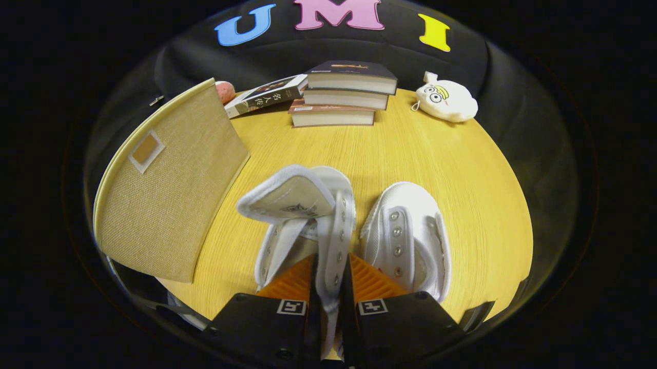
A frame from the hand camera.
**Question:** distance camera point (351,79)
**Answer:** 233 mm.

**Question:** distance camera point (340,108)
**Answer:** 286 mm.

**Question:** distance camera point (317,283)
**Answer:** 93 mm.

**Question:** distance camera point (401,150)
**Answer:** 271 mm.

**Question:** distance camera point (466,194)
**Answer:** 209 mm.

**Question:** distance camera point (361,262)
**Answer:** 123 mm.

